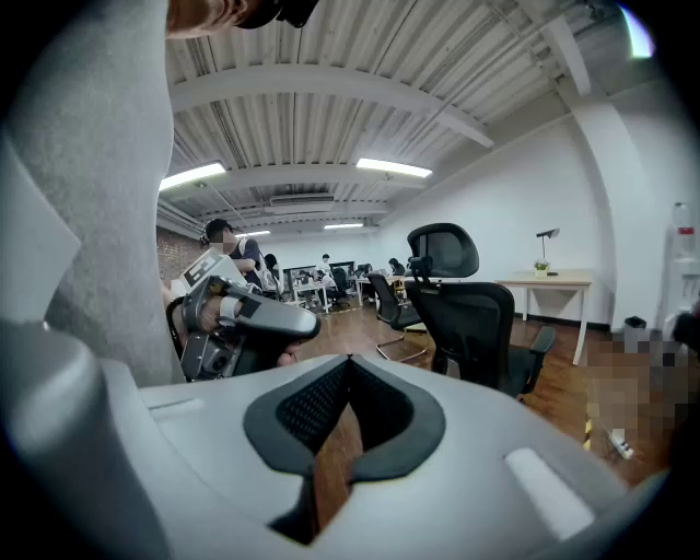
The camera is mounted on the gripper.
| the spot at pixel (218, 206) z-depth (centimeters) | 310 |
| the spot at pixel (294, 172) range from camera (centimeters) | 239 |
| camera-to-spot at pixel (301, 159) distance (centimeters) | 231 |
| depth reading for the spot at pixel (259, 307) (centimeters) | 15 |
| the spot at pixel (420, 141) or the spot at pixel (222, 349) farther away | spot at pixel (420, 141) |
